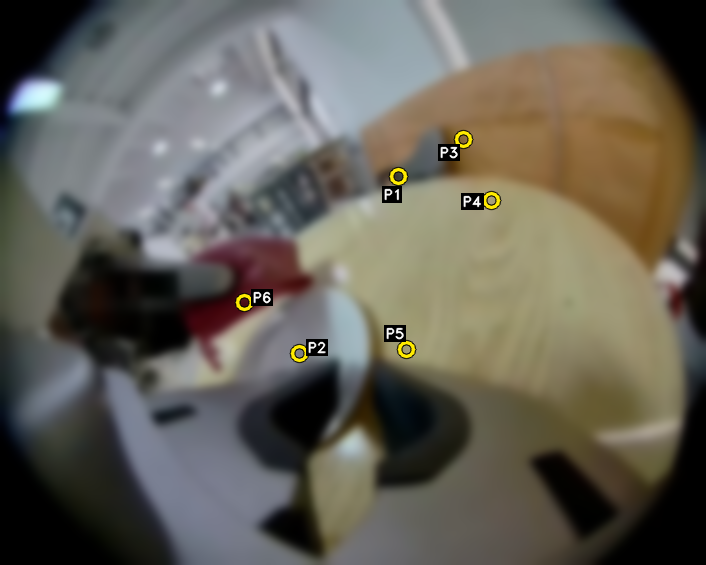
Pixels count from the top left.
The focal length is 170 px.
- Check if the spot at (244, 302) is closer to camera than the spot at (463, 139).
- yes
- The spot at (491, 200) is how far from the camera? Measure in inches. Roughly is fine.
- approximately 7 inches
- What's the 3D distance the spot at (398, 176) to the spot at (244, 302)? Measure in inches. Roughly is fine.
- approximately 48 inches
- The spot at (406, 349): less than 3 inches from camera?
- no
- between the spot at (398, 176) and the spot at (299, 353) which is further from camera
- the spot at (398, 176)
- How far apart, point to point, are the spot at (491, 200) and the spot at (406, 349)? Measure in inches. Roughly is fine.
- approximately 9 inches
